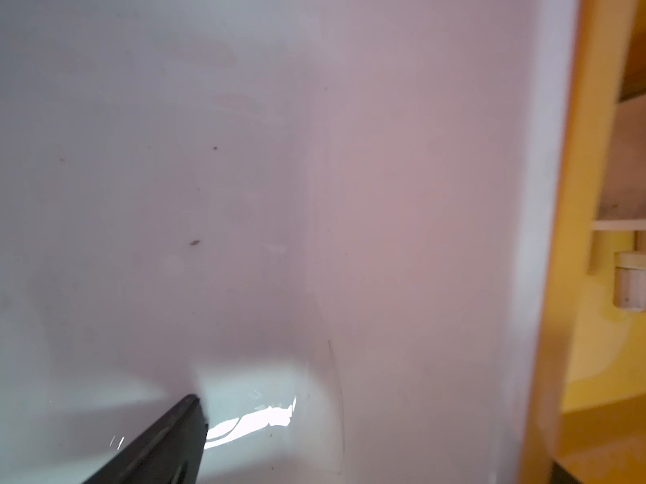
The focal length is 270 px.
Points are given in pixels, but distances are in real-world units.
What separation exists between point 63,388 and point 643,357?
30.7 cm

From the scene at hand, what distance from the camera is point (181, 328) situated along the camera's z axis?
0.09 m

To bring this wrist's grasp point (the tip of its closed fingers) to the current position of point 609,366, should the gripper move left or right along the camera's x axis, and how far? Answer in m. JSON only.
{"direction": "right", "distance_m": 0.176}

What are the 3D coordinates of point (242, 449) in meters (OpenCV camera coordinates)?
(-0.031, 0.075, 0.103)

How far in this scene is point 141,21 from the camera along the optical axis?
0.266 ft

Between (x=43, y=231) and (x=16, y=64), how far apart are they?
0.134ft

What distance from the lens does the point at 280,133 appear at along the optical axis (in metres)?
0.09

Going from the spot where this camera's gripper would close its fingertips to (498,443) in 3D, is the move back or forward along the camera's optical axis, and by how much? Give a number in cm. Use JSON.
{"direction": "back", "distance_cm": 2.2}

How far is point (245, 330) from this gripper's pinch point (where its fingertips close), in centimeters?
4.0

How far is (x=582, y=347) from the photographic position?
0.492 feet

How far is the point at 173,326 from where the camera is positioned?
0.09m

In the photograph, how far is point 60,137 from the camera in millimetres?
79

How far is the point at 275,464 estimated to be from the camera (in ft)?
0.35

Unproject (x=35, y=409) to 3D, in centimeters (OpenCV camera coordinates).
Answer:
(-8.7, 4.8, 8.4)

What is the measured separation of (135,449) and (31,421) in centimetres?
4.4

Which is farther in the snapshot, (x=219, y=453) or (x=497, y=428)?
(x=219, y=453)

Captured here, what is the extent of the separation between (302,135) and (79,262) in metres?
0.08

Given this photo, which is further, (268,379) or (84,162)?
(268,379)

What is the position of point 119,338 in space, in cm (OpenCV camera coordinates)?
(-6.5, 2.9, 8.8)

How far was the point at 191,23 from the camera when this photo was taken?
84 mm

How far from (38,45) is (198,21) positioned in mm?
41

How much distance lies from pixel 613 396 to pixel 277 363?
0.22 m

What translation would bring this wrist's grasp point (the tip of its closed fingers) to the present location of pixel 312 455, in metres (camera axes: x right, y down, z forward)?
(-0.009, 0.031, 0.018)

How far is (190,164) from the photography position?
3.47 inches
